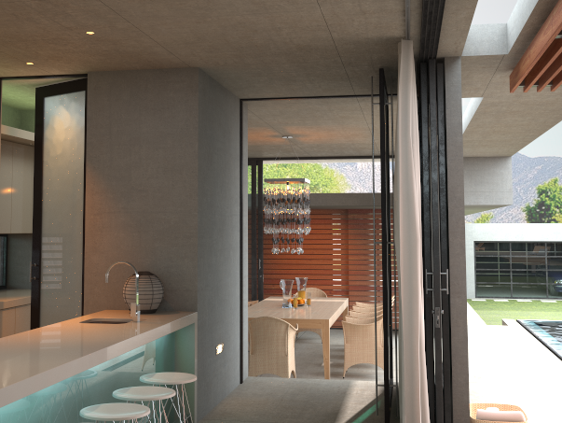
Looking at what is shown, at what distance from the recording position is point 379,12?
5.20 meters

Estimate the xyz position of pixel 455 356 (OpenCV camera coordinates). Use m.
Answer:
(1.34, 1.11, 6.55)

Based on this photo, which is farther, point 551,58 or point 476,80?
point 476,80

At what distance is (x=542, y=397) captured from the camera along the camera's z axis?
970 cm

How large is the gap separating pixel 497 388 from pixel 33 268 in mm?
5707

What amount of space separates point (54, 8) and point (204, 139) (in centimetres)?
234

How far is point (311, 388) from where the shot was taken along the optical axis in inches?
329

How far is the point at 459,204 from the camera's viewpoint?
6565 mm

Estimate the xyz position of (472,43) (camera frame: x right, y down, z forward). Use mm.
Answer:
(1525, -1337, 6569)

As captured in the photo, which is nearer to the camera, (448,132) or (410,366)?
(410,366)

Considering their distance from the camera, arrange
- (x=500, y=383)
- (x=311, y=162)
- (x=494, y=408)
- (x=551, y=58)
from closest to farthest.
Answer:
(x=551, y=58) < (x=494, y=408) < (x=500, y=383) < (x=311, y=162)

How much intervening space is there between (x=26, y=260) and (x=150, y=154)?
313cm

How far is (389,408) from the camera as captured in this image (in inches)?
272

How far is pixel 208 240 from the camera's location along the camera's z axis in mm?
7248

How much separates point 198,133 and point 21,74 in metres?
1.71

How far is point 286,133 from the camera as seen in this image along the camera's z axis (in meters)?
11.9

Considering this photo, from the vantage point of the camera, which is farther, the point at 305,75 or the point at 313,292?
the point at 313,292

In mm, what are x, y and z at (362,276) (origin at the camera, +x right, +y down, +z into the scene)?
(1857, 1489, 19276)

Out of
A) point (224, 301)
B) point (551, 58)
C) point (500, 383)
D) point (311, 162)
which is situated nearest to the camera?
point (551, 58)

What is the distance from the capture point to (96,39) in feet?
19.2

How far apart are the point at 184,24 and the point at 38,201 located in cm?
303

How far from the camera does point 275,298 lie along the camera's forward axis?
13412 millimetres

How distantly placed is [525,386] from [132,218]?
228 inches
